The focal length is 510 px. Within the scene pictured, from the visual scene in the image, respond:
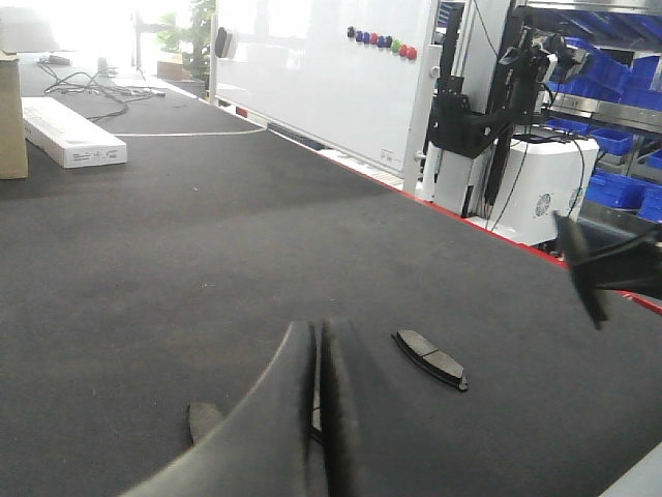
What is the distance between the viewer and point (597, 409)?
57.7 centimetres

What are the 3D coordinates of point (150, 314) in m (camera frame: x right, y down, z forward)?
(-0.210, 0.111, 0.641)

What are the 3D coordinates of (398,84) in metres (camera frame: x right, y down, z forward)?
(0.200, -0.353, 1.276)

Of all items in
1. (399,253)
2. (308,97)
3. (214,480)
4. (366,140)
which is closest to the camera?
(214,480)

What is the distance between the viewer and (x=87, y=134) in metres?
1.23

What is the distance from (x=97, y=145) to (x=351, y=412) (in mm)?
1197

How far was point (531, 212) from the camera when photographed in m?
1.91

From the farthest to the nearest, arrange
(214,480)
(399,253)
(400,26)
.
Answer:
(400,26)
(399,253)
(214,480)

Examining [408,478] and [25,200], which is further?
[25,200]

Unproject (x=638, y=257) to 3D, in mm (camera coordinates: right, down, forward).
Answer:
(228, 22, 365)

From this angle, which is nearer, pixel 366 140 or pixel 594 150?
pixel 366 140

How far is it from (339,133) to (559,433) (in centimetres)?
109.6

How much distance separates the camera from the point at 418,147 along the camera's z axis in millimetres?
1268

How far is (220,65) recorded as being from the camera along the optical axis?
82.54 inches

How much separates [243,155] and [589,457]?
3.552ft

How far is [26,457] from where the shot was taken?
1.405 ft

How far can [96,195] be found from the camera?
3.272 feet

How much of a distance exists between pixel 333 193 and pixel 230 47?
1099mm

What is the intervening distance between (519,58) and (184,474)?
57.57 inches

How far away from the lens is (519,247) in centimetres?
99.2

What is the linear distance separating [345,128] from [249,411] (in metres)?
1.43

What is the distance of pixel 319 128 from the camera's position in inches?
62.11

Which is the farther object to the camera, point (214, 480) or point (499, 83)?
point (499, 83)
